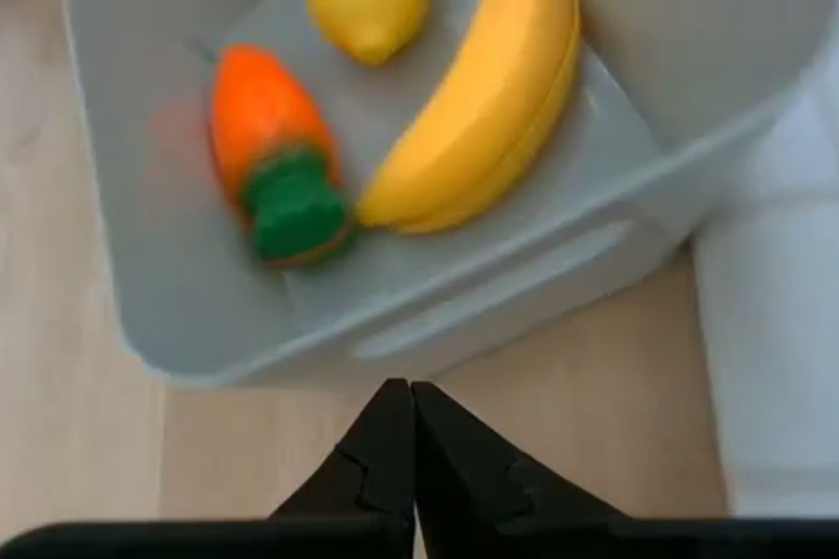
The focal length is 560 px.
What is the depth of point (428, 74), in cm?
19.2
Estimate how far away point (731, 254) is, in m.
0.130
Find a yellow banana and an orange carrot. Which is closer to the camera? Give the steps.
Yellow banana: at (486, 119), depth ~ 15.1 cm
Orange carrot: at (268, 126), depth ~ 17.2 cm
Depths: 15.1 < 17.2
Answer: yellow banana
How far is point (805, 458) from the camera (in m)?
0.118
